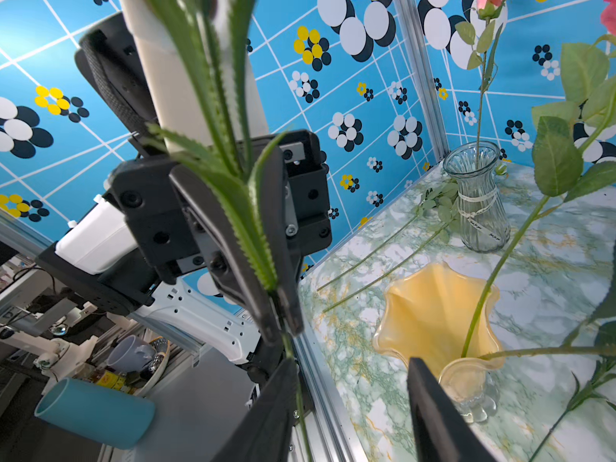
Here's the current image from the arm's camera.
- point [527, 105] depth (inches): 20.4
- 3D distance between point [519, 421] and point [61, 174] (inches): 36.3
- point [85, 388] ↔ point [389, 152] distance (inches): 38.0
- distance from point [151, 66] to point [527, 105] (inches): 28.5
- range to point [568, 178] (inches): 7.5
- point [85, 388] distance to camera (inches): 26.1
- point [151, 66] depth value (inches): 4.4
